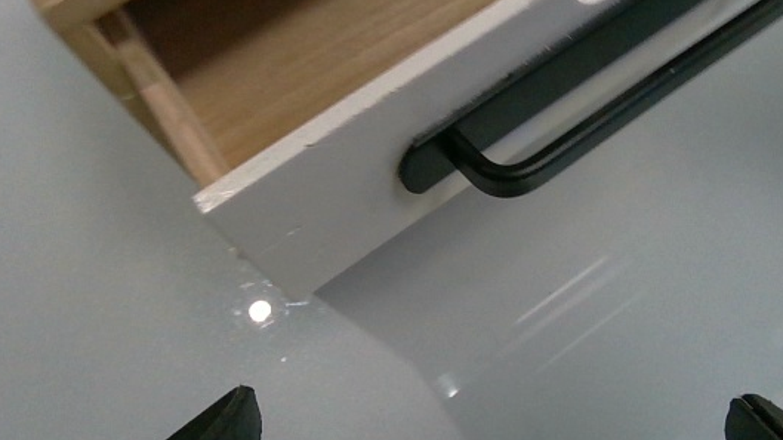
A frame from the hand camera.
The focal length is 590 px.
[request] How should I move, left or right, to get my gripper in line with the drawer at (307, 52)?
1. left 2. right
[reply] 1
[request] How big a vertical shift, in the gripper's frame, aims the gripper at the drawer?
1. 0.03 m down 2. 0.03 m up
[reply] 2
[request] Work out how far the drawer is from the camera's viewpoint.
1. 0.28 m 2. 0.57 m
[reply] 1
